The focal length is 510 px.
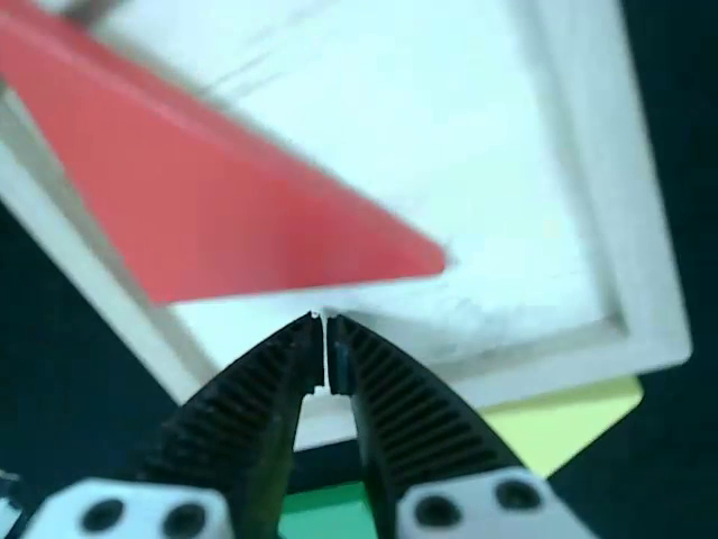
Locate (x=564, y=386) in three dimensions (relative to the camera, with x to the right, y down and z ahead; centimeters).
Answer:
(5.4, 3.2, 13.0)

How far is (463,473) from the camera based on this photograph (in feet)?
0.27

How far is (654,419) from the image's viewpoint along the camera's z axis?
0.14m

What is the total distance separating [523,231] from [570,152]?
0.02 metres

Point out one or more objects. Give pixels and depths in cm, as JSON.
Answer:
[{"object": "red triangle", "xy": [214, 215], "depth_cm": 11.1}, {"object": "tray floor", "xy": [426, 125], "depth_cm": 10.0}]

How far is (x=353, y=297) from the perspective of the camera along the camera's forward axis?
12.4 centimetres

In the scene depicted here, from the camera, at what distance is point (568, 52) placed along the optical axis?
0.09m

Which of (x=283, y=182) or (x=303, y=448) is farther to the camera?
(x=303, y=448)

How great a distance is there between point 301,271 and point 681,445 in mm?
115

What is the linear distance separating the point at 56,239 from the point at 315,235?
6.4cm

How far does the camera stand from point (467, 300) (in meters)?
0.12

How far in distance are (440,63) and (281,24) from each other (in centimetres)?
3.0

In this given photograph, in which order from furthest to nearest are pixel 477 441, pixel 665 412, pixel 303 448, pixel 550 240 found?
pixel 303 448
pixel 665 412
pixel 550 240
pixel 477 441

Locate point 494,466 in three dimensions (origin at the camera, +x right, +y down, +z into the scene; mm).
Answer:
(23, 34, 84)

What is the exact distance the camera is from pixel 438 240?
0.11 metres

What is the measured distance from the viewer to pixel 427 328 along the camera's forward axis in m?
0.13

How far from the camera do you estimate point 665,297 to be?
11.2 centimetres

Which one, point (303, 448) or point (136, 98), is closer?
point (136, 98)
